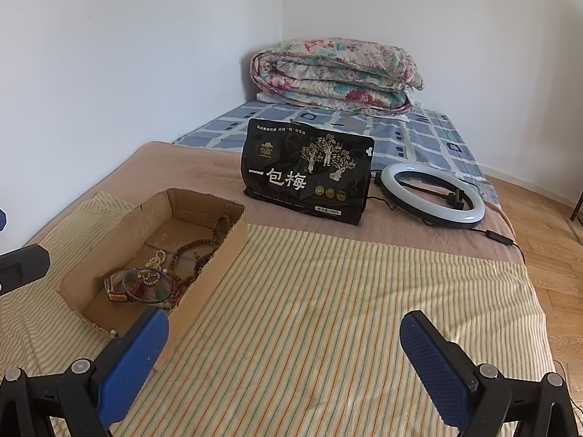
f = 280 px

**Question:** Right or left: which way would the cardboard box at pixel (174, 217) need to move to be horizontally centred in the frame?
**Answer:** Right

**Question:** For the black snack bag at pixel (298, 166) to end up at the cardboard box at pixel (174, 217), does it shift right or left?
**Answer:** Left

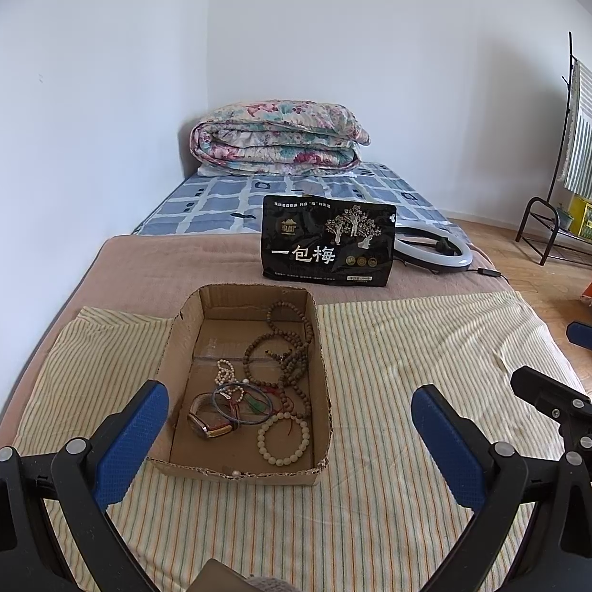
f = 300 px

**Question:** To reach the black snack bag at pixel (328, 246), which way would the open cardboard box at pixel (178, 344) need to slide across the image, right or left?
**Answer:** Right

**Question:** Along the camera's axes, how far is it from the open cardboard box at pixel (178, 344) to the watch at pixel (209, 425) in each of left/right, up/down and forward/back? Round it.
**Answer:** 5 cm to the right, 8 cm down, 5 cm back

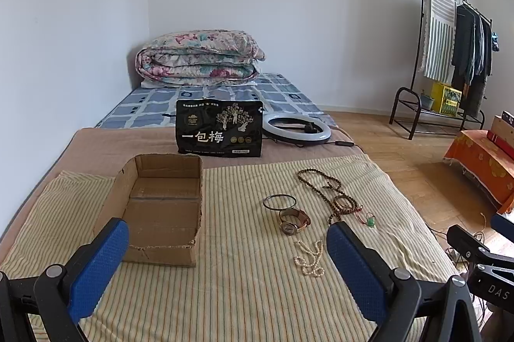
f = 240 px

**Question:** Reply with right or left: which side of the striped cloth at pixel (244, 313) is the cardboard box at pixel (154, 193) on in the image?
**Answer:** Left

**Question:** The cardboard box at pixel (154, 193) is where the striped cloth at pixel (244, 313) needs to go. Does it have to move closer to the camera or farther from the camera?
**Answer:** Farther

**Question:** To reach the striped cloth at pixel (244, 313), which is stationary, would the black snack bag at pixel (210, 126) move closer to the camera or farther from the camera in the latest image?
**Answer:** Closer

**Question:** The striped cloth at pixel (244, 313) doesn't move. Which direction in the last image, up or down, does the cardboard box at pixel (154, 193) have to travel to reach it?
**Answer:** Down

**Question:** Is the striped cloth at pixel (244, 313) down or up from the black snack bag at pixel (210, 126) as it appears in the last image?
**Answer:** Down

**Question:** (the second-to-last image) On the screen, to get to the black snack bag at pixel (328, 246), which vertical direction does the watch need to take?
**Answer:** Up

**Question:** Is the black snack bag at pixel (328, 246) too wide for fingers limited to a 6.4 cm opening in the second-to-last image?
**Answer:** Yes

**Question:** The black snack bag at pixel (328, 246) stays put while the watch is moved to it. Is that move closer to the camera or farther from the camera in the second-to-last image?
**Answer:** Farther

